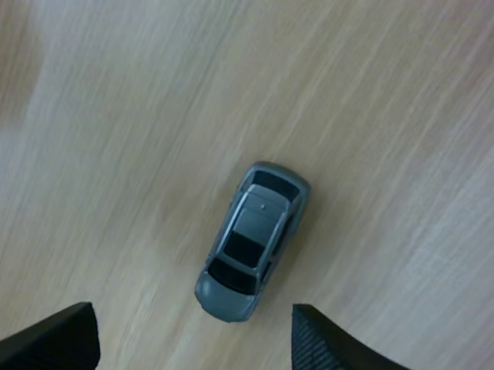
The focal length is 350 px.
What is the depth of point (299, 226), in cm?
15.1
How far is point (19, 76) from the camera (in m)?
0.158
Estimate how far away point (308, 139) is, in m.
0.143
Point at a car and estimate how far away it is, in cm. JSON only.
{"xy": [271, 199], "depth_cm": 13.0}
